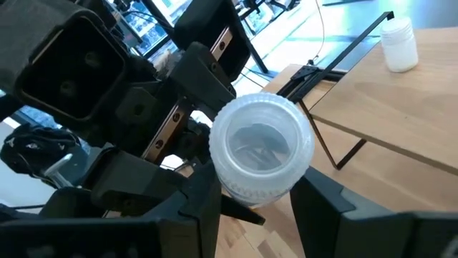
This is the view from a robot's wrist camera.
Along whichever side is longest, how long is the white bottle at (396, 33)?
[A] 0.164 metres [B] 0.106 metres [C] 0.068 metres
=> C
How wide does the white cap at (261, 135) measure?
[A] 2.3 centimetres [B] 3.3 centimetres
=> B
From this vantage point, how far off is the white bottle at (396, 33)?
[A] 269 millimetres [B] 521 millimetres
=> A
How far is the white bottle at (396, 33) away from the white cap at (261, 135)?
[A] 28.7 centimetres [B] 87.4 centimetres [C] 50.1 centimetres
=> A
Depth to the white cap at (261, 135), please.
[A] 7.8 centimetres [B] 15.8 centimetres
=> A
